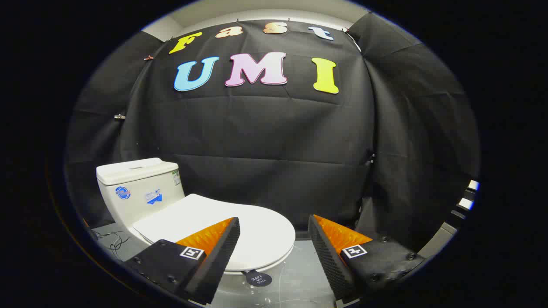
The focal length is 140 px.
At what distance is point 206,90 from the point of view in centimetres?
72.2

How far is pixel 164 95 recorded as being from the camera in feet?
2.30

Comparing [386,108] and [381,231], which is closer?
[381,231]

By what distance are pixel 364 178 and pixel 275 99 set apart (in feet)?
2.59

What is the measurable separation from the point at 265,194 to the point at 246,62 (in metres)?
0.94

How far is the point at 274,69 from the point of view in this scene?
726 millimetres

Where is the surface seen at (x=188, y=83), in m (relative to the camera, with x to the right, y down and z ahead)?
(-0.563, -0.541, 0.707)

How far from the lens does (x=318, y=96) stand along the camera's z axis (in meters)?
0.75

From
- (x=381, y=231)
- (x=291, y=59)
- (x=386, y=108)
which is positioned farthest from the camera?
(x=291, y=59)

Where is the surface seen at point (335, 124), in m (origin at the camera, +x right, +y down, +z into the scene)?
(0.359, -0.197, 0.766)

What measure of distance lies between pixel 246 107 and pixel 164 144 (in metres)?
0.59

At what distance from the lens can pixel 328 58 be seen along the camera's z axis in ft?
2.39

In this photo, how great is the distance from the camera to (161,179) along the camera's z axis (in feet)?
1.16

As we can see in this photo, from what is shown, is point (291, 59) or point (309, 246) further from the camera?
point (291, 59)

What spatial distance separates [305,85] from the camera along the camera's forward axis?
0.74m

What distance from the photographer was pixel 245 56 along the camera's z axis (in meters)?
0.71

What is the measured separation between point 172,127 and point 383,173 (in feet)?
4.33

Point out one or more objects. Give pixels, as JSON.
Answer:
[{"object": "grey floor", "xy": [298, 276]}, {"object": "toilet lid", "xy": [254, 228]}, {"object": "small dark round tag", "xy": [258, 278]}, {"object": "white tank", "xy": [139, 188]}]
